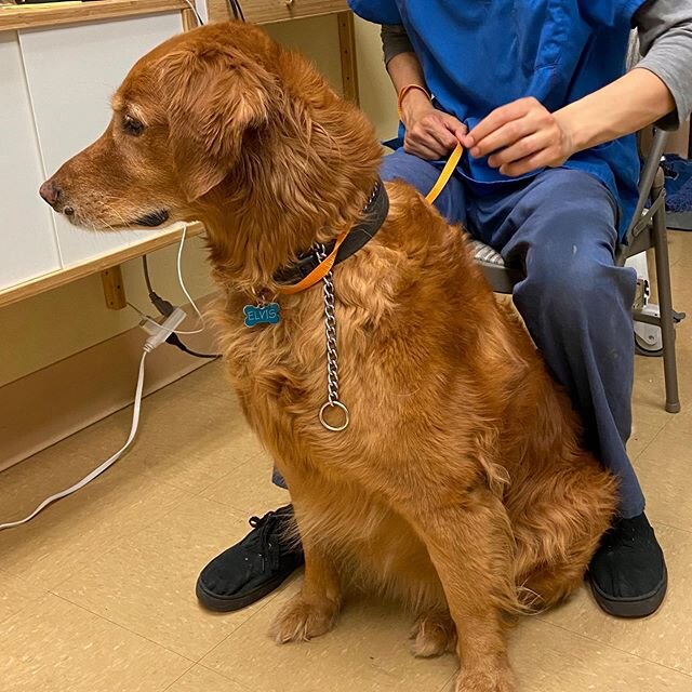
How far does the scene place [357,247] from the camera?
1.11 m

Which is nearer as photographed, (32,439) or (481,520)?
(481,520)

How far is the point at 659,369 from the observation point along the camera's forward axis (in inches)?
86.7

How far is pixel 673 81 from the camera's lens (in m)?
1.28

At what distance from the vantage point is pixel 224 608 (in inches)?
58.4

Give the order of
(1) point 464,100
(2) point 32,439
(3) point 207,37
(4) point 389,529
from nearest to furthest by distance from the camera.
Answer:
1. (3) point 207,37
2. (4) point 389,529
3. (1) point 464,100
4. (2) point 32,439

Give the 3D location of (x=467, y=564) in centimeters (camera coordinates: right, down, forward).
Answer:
(17, 30, 120)

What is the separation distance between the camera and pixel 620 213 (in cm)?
151

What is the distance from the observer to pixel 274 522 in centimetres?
159

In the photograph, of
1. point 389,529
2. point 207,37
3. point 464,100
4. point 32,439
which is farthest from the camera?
point 32,439

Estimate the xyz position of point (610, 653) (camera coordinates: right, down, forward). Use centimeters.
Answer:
(41, 48, 134)

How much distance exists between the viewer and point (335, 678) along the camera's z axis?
4.34 feet

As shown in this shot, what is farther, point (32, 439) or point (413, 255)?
point (32, 439)

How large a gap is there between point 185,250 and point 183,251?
0.01 metres

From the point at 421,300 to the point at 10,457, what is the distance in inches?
48.8

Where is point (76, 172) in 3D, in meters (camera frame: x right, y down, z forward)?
(-0.36, -0.23, 1.15)

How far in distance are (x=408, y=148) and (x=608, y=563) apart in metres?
0.80

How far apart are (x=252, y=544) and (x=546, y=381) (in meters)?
0.61

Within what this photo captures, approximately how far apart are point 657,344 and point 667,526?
780 millimetres

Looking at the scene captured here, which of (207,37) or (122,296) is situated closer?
(207,37)

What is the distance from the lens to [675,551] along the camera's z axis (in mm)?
1546

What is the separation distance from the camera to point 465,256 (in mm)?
1231

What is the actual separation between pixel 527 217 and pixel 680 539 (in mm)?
672
